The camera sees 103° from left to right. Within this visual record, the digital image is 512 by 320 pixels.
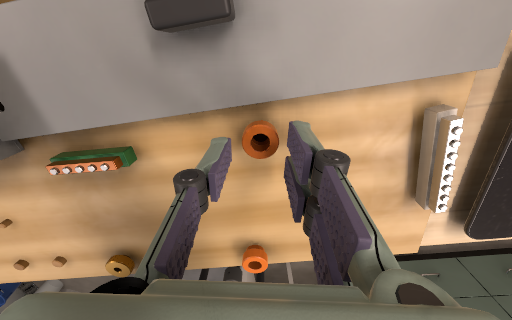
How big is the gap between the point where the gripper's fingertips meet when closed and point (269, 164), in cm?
6.0

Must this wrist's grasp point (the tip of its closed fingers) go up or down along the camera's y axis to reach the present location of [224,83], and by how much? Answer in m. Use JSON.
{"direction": "up", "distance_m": 0.054}

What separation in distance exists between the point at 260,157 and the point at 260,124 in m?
0.03

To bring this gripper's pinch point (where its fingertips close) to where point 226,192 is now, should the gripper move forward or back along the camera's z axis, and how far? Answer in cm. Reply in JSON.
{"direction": "forward", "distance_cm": 7.5}

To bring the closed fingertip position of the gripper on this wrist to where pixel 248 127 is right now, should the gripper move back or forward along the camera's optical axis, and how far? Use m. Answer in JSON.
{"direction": "forward", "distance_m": 0.024}

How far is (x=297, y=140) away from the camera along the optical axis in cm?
11.1

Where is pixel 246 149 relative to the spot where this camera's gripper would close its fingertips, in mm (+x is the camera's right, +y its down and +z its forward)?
(-9, -10, 30)

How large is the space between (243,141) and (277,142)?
26mm

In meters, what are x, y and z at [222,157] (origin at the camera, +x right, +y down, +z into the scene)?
(-0.019, -0.001, 0.117)

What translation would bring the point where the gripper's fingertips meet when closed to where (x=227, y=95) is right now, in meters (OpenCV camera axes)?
(-0.022, -0.047, 0.015)

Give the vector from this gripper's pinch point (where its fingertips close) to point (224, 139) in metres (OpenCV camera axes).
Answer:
(-0.022, -0.015, 0.005)

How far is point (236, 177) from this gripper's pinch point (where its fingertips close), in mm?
71

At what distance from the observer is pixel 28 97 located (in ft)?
0.49

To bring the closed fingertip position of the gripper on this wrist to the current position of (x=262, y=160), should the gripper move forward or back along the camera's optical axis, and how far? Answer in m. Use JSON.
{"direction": "forward", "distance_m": 0.057}

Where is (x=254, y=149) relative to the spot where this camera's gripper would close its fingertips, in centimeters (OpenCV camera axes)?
(-0.3, -1.0, 3.0)

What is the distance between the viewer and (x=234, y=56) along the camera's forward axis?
0.439 ft

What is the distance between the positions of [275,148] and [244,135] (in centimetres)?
2.6

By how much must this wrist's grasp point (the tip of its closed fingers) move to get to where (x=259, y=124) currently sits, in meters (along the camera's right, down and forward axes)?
(0.001, -0.028, 0.021)

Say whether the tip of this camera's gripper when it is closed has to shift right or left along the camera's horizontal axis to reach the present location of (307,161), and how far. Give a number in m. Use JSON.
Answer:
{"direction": "right", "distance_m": 0.022}

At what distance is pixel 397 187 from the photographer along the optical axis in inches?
7.77
